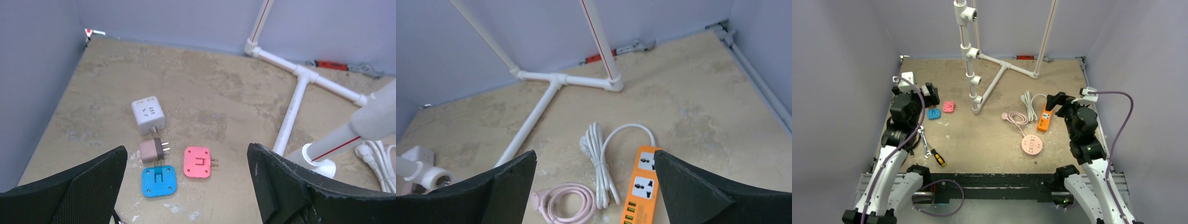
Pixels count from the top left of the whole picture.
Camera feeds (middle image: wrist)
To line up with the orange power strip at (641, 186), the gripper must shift right.
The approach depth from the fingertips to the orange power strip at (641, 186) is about 0.070 meters.
